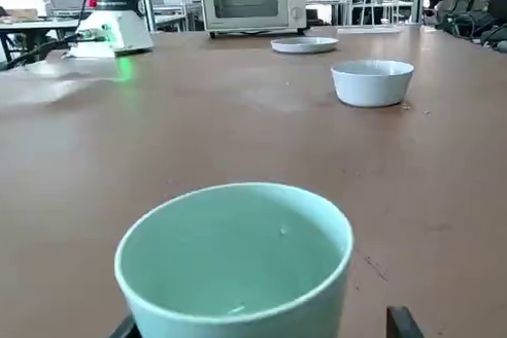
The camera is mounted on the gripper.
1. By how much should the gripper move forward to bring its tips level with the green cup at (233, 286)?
0.3 in
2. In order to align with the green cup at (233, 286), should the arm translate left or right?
Left
